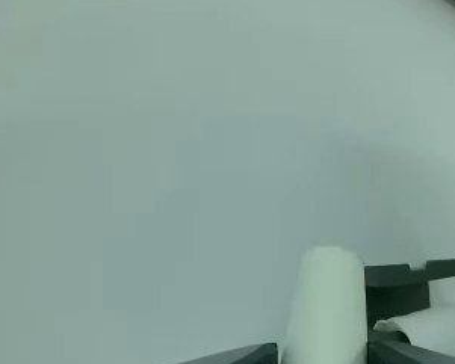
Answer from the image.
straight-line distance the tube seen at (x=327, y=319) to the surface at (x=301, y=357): 2.4 centimeters
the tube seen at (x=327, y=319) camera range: 9.3 centimeters
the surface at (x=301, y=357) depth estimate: 8.8 centimeters
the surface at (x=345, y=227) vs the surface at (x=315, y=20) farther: The surface at (x=315, y=20)
